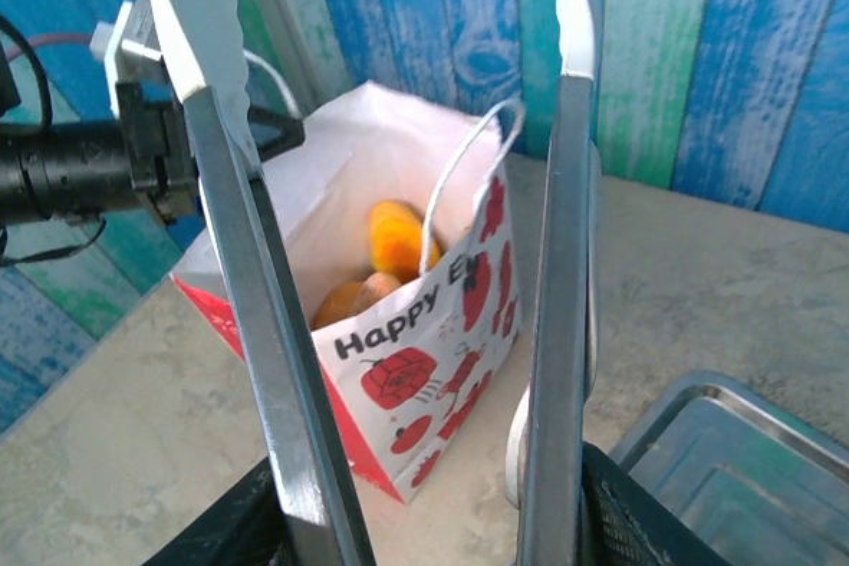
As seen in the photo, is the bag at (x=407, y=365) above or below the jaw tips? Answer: Above.
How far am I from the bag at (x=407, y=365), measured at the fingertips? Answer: 26.8 centimetres.
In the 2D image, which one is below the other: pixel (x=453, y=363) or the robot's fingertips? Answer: The robot's fingertips.
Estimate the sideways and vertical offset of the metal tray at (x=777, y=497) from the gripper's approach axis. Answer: Right by 26.6 centimetres, down by 27.1 centimetres.
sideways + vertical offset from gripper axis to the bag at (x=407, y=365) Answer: Left by 1.6 centimetres, down by 14.2 centimetres.
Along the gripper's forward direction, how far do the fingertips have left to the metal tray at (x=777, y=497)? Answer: 23.6 centimetres.
